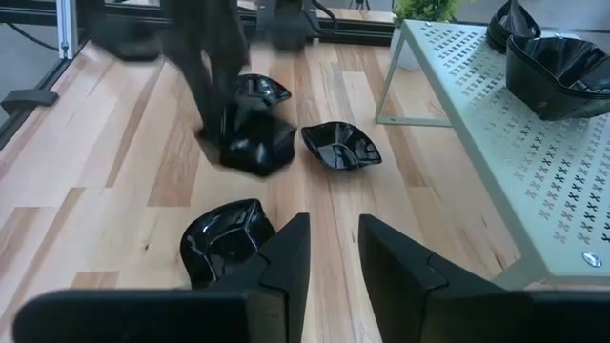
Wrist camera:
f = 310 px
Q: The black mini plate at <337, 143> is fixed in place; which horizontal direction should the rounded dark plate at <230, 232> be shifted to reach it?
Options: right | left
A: right
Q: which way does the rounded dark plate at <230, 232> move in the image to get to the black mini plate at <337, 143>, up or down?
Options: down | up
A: up
